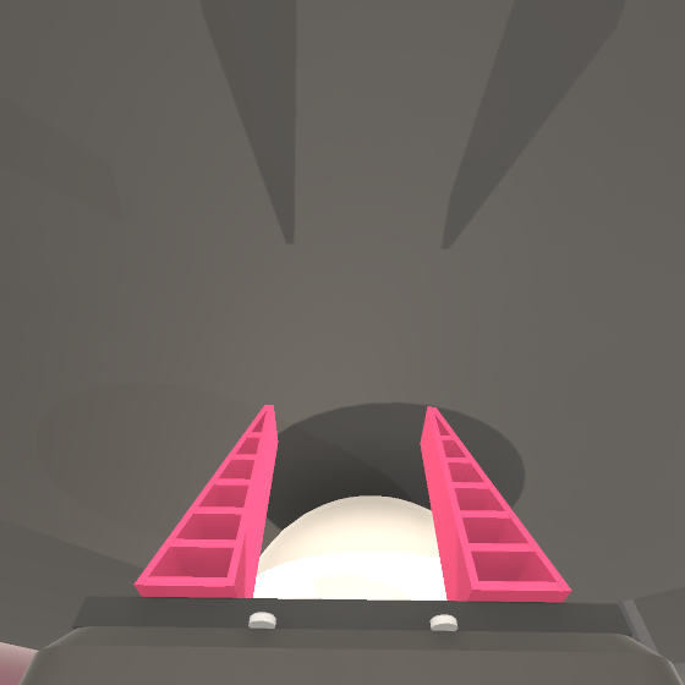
Measured from the camera, the surface at [239, 381] sits behind the surface at [462, 262] by 4.0 cm.
From the viewpoint of this photo, the bowl seen at [351, 537] is 18.4 cm away.
The distance between the lens and the surface at [322, 165] is 12.3 cm.
